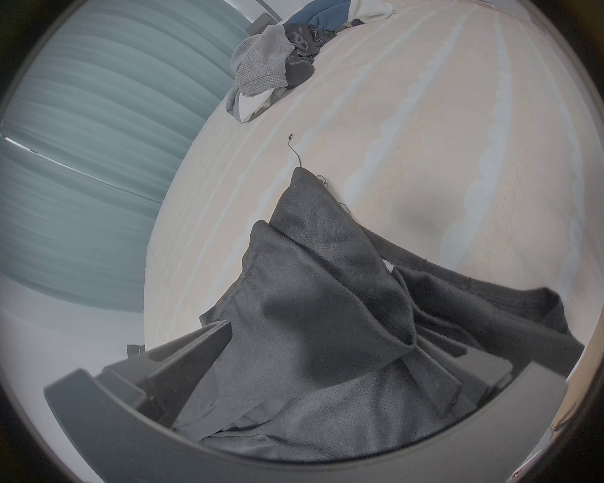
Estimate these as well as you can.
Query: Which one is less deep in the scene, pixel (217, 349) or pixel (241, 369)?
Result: Weighing pixel (217, 349) against pixel (241, 369) for camera distance, the nearer is pixel (217, 349).
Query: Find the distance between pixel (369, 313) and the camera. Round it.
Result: In camera coordinates, pixel (369, 313) has a depth of 7 centimeters.
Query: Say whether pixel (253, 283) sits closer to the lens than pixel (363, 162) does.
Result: no
